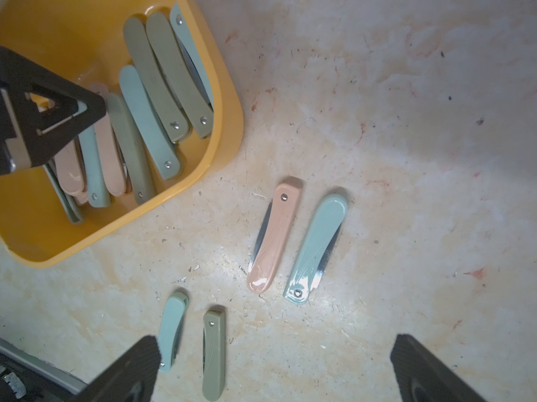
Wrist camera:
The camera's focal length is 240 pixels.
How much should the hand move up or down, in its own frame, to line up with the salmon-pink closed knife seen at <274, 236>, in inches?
1.2 in down
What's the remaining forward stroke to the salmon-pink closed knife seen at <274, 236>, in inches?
4.4 in
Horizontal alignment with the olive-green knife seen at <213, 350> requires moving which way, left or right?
left
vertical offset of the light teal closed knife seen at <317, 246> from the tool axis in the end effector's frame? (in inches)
1.3 in down
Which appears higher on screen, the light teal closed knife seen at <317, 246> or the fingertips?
the light teal closed knife seen at <317, 246>
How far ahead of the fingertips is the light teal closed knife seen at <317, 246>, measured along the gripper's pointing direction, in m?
0.101 m
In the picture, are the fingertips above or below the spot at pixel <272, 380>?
above
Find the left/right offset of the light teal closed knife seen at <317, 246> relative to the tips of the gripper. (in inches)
1.2 in right
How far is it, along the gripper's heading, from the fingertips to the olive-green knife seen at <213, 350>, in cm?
9.5 cm
